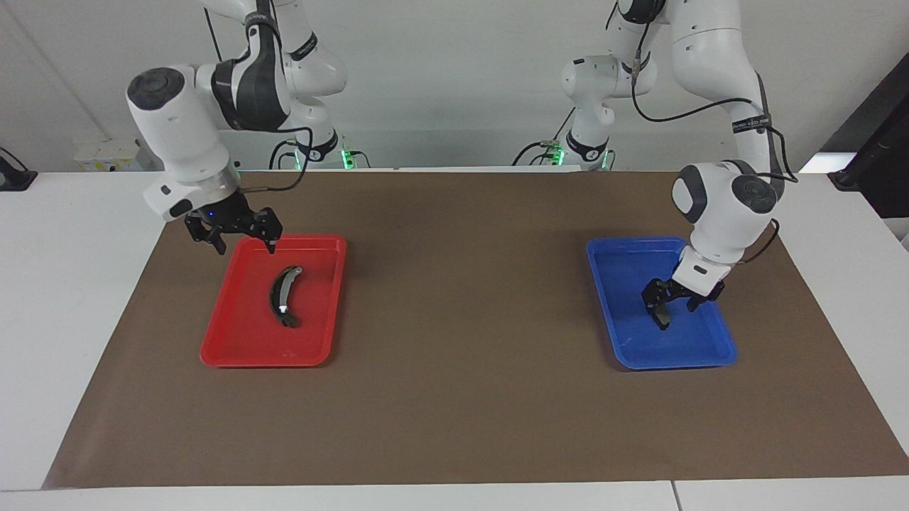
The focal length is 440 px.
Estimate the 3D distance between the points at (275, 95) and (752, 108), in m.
0.788
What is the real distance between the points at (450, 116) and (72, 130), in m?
1.572
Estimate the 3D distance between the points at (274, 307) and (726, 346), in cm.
98.0
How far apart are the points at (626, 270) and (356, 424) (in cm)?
70.4
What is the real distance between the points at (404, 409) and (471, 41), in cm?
131.7
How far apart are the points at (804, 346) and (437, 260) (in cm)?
83.8
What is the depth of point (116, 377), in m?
0.878
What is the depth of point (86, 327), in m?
0.942
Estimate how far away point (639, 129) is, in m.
1.945
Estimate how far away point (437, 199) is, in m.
1.179
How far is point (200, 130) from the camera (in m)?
0.583
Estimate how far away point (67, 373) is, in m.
0.882
